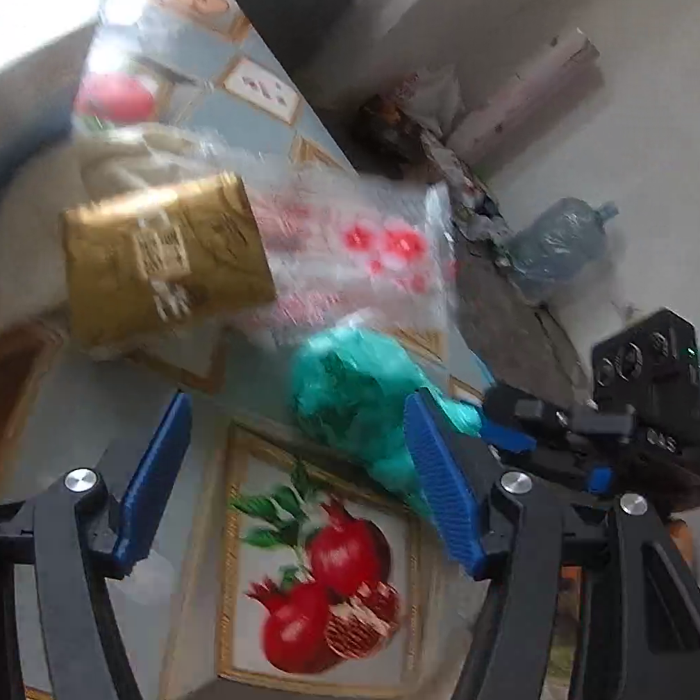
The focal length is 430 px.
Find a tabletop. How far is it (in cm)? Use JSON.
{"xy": [126, 397], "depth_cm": 15.3}
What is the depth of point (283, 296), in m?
0.179
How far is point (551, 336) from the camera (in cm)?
143.2
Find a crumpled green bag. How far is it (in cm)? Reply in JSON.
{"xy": [355, 390], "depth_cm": 16.8}
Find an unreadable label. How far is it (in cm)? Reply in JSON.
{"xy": [162, 253], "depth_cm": 13.9}
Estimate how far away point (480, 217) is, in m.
1.328
